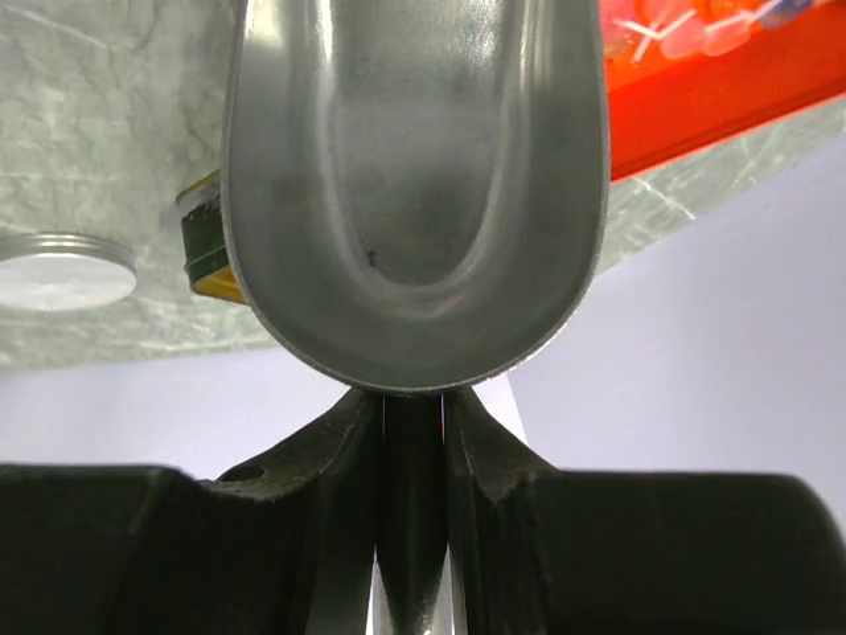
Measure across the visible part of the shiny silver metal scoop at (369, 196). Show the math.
Physical size ≈ 8.3 cm
Opposite edges: (224, 196), (604, 196)
Size in the image = 604 − 224 = 380 px
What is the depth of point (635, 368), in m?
0.663
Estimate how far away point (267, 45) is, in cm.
11.6
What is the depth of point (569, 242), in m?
0.120
